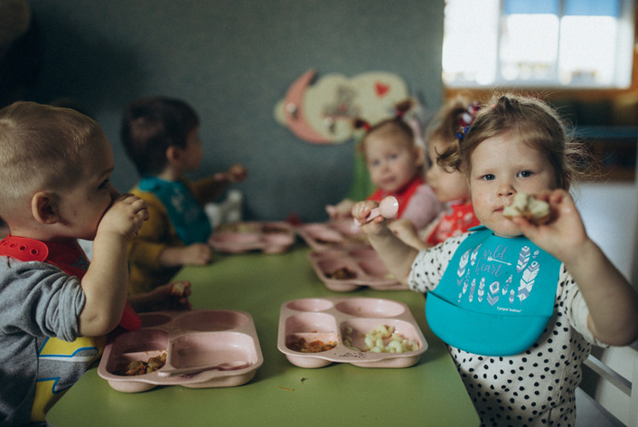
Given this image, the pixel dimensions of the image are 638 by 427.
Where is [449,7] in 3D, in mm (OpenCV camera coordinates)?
(1972, -3106, 8114)

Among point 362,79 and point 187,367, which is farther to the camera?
point 362,79

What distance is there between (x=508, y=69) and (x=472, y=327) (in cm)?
830

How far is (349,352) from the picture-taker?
0.86m

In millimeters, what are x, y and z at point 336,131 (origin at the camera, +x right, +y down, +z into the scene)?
(79, -369, 2421)

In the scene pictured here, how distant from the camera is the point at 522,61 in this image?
8337 millimetres

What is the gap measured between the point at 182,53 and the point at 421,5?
106 centimetres

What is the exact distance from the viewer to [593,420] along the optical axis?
164cm

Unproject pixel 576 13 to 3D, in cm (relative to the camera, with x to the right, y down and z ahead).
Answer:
(391, -305, 820)

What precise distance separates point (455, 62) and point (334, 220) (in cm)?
689

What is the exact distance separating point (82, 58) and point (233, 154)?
0.76 metres

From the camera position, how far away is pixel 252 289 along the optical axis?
1.28 meters

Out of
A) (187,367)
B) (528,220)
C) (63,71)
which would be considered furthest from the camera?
(63,71)

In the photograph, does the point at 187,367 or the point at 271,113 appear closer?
the point at 187,367

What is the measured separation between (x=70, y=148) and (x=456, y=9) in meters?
8.23

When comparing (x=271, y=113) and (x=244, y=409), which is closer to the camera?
(x=244, y=409)

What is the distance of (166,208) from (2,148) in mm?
812

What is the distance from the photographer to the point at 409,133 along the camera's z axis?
73.7 inches

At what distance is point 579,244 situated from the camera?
69 cm

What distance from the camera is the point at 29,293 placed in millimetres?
818

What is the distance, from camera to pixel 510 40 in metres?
8.25

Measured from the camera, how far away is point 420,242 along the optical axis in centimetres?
128

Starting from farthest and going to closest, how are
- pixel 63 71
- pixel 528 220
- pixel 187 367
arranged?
pixel 63 71, pixel 187 367, pixel 528 220
